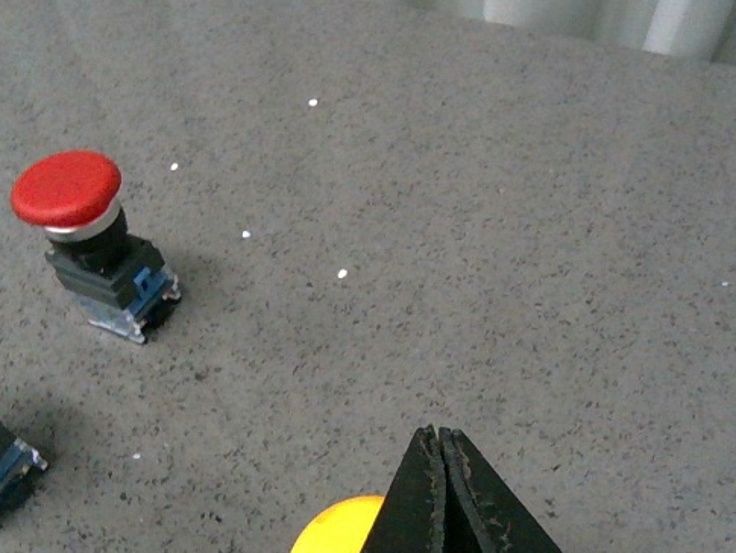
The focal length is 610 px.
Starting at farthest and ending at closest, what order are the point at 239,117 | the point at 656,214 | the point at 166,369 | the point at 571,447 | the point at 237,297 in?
the point at 239,117 > the point at 656,214 > the point at 237,297 > the point at 166,369 > the point at 571,447

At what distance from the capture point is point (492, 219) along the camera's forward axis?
0.310 m

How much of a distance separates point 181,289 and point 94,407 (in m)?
0.067

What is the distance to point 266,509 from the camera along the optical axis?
0.695 feet

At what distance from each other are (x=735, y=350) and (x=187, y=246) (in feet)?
0.835

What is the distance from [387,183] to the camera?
0.330 meters

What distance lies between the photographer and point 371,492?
0.215 metres

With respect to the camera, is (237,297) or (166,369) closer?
(166,369)

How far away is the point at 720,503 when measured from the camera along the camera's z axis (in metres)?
0.210

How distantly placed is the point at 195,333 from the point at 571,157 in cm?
22.4

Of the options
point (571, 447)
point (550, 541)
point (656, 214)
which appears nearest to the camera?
point (550, 541)

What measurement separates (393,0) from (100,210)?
1.167 feet

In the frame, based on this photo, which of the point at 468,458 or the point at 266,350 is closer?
the point at 468,458

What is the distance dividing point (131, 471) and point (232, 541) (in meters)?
0.049

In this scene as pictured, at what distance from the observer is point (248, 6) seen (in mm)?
465

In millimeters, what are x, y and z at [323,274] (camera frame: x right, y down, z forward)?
(-21, -1, 287)

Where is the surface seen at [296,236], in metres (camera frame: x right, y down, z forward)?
(-0.036, -0.020, 0.304)

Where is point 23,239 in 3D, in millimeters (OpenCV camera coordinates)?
(-176, -19, 308)

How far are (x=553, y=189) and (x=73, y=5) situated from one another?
0.396 meters

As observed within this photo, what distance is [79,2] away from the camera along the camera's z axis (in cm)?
47.8

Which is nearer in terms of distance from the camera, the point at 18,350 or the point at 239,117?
the point at 18,350

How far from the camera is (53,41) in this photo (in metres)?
0.441

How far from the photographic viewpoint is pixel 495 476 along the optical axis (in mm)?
82
